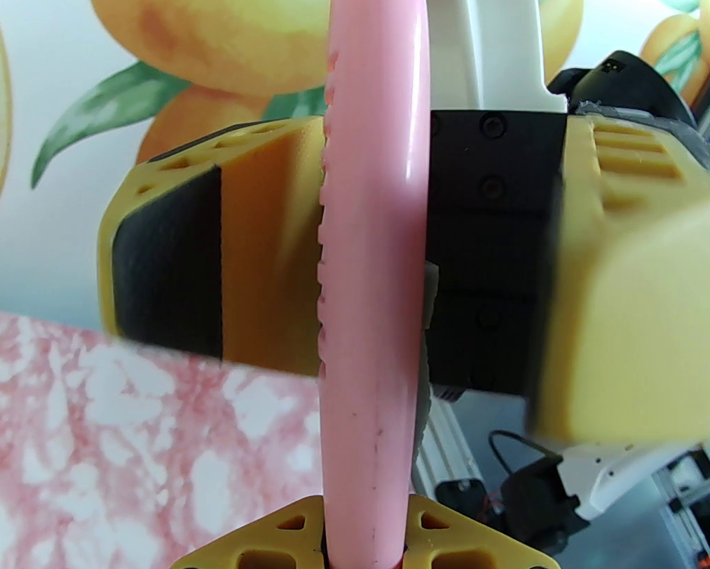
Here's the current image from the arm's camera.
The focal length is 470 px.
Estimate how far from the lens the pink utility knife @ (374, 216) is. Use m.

It's 0.053 m away.

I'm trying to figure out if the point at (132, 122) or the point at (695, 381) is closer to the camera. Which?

the point at (695, 381)

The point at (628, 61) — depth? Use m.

Roughly 0.145 m.

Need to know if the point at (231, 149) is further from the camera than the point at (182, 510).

no

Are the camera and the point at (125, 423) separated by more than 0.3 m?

yes

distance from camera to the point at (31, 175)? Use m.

About 0.372 m from the camera.

